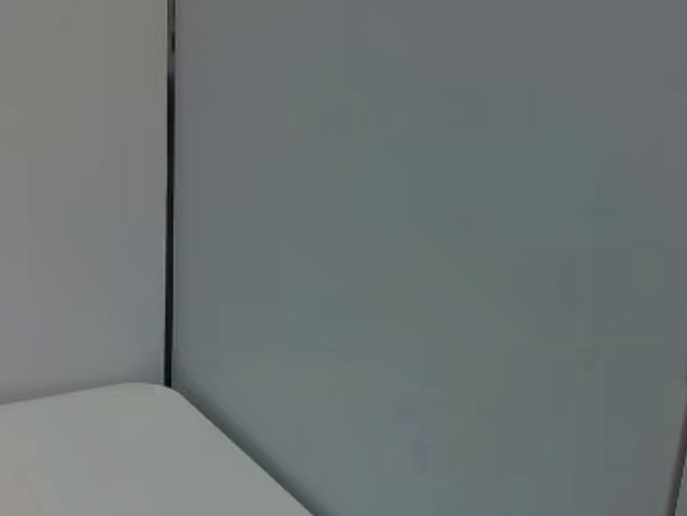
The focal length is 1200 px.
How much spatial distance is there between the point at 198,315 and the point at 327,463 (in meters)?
0.154

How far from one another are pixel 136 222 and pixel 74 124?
0.224 feet

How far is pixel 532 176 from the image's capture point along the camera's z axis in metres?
0.427

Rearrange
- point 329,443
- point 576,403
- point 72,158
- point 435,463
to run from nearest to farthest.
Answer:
point 576,403, point 435,463, point 329,443, point 72,158

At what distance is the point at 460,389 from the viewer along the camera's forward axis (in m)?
0.481

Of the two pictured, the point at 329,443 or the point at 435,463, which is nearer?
the point at 435,463

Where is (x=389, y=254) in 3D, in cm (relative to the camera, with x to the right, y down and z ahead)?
(2.0, -0.2, 51.7)

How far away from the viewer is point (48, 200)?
2.211 ft

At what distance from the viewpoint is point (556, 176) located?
1.367 ft

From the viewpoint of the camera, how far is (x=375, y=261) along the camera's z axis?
0.528 m

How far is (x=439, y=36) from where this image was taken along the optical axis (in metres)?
0.467

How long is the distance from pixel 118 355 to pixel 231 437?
0.095 meters

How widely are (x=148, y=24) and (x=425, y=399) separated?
0.284m

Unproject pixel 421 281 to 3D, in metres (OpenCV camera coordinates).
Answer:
(0.032, 0.010, 0.498)

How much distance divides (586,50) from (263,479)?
319mm

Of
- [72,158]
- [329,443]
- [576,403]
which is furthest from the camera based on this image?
[72,158]

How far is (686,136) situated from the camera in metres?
0.363

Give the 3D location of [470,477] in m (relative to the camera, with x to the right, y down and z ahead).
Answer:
(0.051, 0.089, 0.482)

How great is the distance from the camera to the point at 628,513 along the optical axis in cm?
40.4

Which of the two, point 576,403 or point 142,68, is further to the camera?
point 142,68

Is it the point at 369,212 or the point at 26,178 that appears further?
the point at 26,178

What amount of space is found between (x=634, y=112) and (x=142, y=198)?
382 mm

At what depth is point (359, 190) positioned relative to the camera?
1.746 feet
